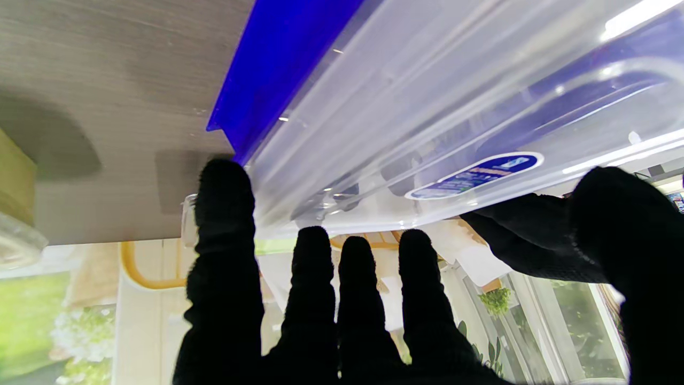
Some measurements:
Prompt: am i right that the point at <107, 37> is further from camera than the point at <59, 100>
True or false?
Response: false

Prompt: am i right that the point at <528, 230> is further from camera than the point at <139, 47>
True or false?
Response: true

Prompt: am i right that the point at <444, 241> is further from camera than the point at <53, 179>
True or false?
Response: true

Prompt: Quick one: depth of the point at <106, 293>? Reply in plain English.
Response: The camera is 36.7 centimetres from the point at <106, 293>.

